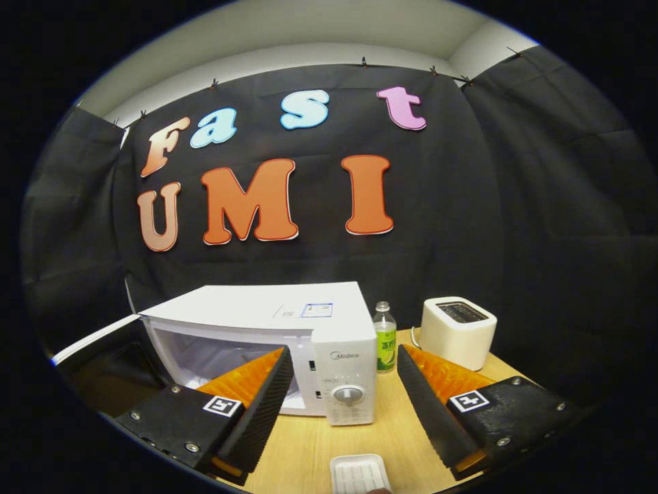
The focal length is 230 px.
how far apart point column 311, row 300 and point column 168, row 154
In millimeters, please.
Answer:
approx. 953 mm
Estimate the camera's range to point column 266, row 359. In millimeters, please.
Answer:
approx. 123 mm
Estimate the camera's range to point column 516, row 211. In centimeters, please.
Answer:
approx. 61.3 cm
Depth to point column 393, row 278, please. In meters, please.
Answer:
approx. 0.702 m
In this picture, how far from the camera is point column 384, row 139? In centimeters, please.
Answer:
approx. 68.6 cm
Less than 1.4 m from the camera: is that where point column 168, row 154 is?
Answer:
yes
